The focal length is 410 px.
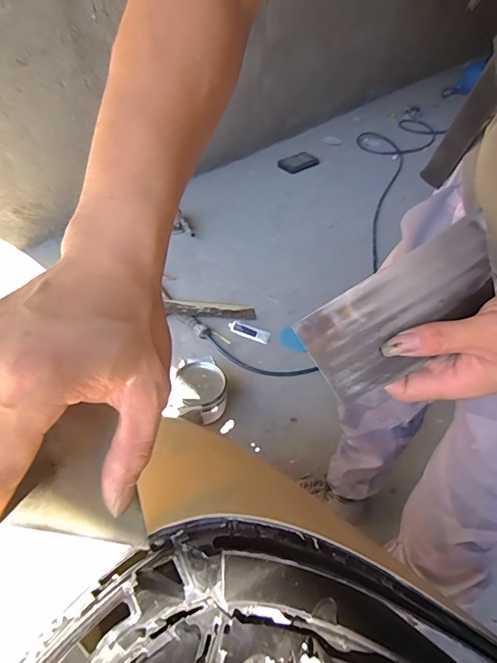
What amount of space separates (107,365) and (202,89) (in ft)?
0.63

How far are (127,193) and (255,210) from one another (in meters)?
1.71

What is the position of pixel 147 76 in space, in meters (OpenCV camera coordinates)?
(-0.061, -0.153, 0.248)

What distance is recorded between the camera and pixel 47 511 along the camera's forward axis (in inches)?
7.33

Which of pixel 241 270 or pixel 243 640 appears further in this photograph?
pixel 241 270

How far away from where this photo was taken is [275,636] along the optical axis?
0.829ft

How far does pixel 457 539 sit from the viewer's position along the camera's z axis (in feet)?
1.64

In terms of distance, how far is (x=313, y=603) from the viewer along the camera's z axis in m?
0.29

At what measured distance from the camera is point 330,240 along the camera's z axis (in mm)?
1765

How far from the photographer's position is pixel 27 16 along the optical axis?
1.19 metres

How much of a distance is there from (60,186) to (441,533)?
1483mm

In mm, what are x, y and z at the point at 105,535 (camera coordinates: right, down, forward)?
(-69, 98, 197)

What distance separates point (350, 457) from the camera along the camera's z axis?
832 millimetres

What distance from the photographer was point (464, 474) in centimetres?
47.0

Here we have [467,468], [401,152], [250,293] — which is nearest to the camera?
[467,468]

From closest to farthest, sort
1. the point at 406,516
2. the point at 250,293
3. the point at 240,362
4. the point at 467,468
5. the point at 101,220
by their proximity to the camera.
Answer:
the point at 101,220
the point at 467,468
the point at 406,516
the point at 240,362
the point at 250,293

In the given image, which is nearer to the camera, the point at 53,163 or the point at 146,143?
the point at 146,143

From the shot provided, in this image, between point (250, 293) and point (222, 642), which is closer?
point (222, 642)

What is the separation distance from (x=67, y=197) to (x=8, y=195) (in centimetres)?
18.6

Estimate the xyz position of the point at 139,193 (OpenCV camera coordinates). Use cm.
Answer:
(-6.0, -7.5, 22.5)

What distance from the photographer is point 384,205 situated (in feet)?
6.45

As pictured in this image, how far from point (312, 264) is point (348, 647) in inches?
58.09

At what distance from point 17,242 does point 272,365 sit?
101.6cm
